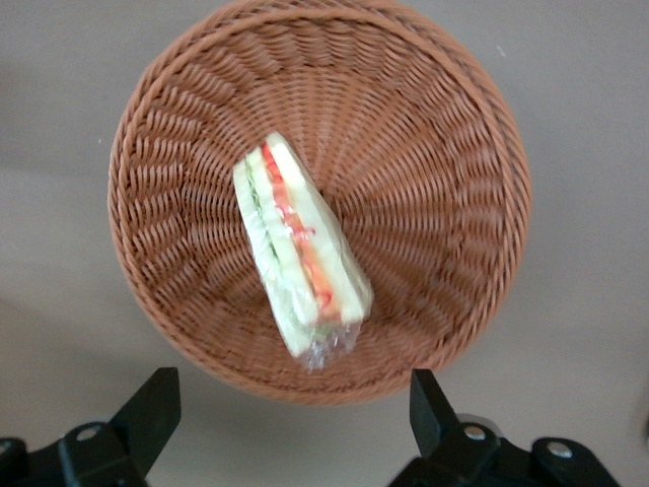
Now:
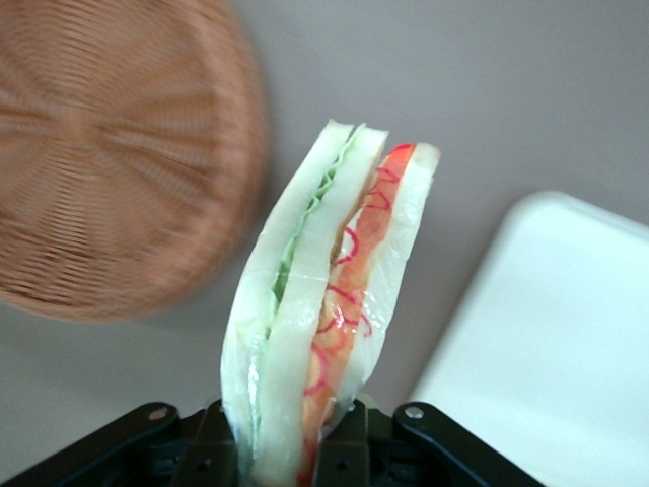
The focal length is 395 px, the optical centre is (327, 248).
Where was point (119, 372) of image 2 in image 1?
[345, 441]
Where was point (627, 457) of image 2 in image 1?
out of view
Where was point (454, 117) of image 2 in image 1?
out of view
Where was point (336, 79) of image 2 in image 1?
[553, 125]
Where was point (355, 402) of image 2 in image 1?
on the gripper
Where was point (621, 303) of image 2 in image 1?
out of view
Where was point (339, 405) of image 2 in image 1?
on the gripper
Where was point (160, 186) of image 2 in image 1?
[390, 258]
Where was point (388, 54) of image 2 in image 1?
[606, 90]
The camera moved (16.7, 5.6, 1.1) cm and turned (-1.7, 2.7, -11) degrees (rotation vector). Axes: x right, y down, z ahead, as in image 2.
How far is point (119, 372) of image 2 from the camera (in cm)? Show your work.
Same point in image 1: (345, 441)
Lens distortion: small
Corrected for the turn = (345, 441) rotated by (1.7, -2.7, 11) degrees = (291, 425)
Disparity in x = 291 − 119 = 172 px
Pixels from centre = 291 − 327 = -36 px
Depth = (focal length × move right − pixels from centre × move ahead) ÷ disparity = (395 × 16.7 − (-36) × 1.1) ÷ 172 = (6596.5 − (-39.6)) ÷ 172 = 6636.1 ÷ 172 = 38.6 cm
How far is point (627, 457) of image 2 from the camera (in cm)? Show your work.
Same point in image 1: out of view, so can't triangulate
Estimated depth ≈ 37.7 cm
